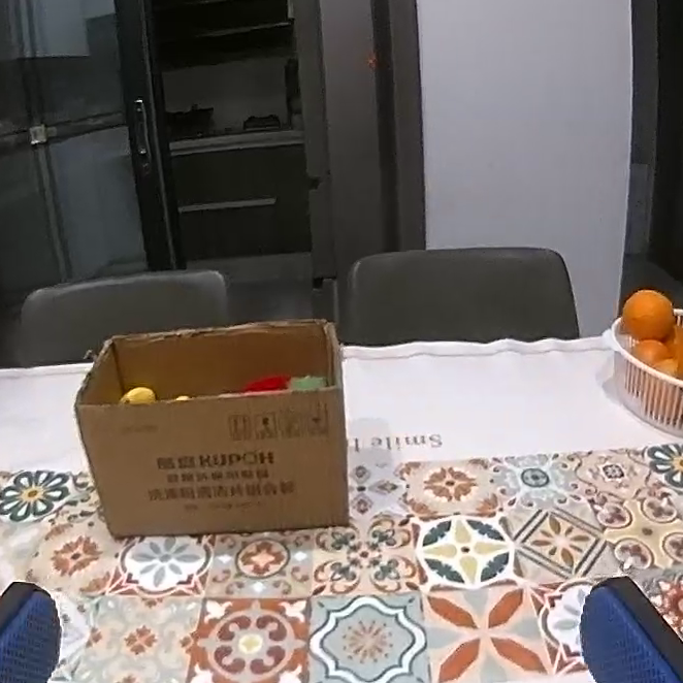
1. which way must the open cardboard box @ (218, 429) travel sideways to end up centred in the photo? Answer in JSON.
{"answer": "right"}
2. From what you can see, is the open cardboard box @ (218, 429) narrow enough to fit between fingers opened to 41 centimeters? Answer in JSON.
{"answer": true}
